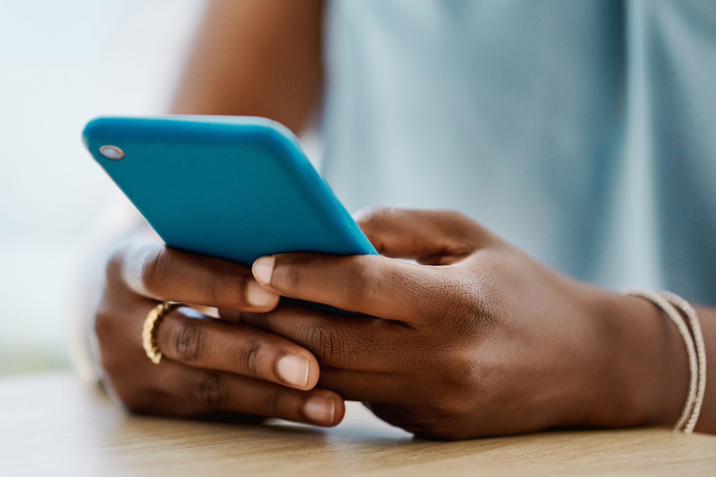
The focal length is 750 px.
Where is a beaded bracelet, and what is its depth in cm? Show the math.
Pixel: (692, 349)
Opposite edges: (670, 292), (693, 430)
Size in pixels = sqrt((693 - 670)^2 + (430 - 292)^2) = 140 px
Physical size: about 5.6 cm
Depth = focal length * physical size / size in pixels = 750 * 5.6 / 140 = 30.0 cm
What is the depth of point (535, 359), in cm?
27.0
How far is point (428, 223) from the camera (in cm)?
29.5
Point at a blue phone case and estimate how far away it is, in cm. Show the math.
Pixel: (224, 187)
Opposite edges: (82, 135), (374, 249)
Size in pixels = sqrt((374 - 82)^2 + (249 - 135)^2) = 313 px
Physical size: about 9.3 cm
Depth = focal length * physical size / size in pixels = 750 * 9.3 / 313 = 22.3 cm
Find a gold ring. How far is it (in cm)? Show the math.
Pixel: (152, 329)
Opposite edges: (147, 357), (162, 301)
Size in pixels = sqrt((162 - 147)^2 + (357 - 301)^2) = 58 px
Physical size: about 2.2 cm
Depth = focal length * physical size / size in pixels = 750 * 2.2 / 58 = 28.4 cm
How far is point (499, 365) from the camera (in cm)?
25.9
